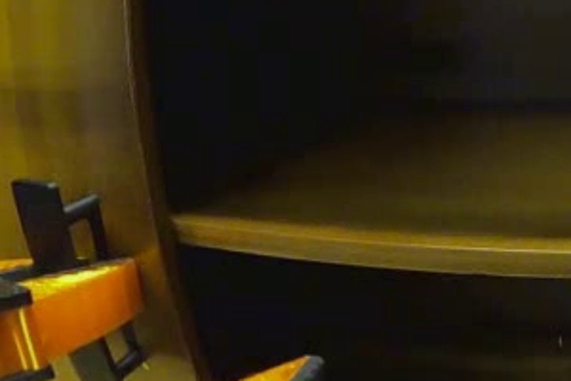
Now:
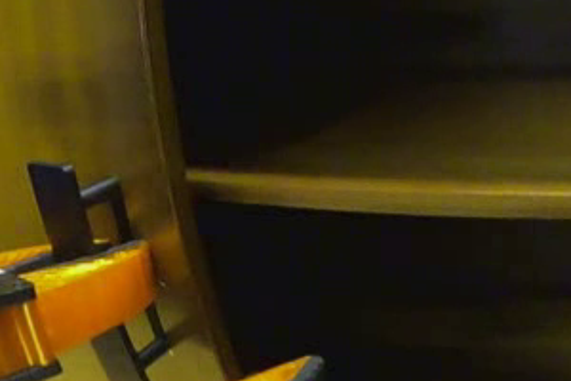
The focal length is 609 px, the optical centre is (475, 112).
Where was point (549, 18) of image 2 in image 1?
[526, 47]
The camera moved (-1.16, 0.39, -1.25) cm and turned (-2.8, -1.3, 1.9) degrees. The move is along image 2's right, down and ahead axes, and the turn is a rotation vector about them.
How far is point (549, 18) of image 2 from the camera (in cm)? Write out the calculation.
Same point in image 1: (526, 47)
Lens distortion: too large to triangulate
Estimated depth ≈ 56.4 cm
